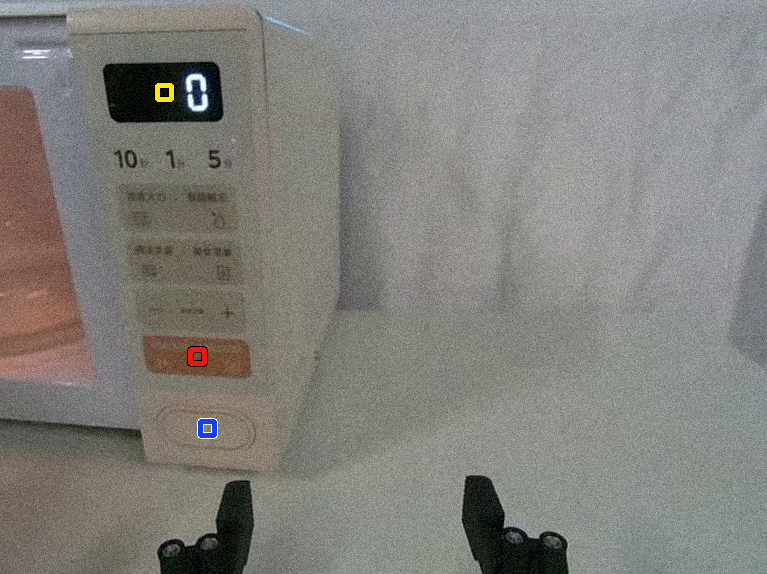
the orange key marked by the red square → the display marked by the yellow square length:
0.13 meters
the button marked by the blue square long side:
0.06 meters
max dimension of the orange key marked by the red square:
0.06 meters
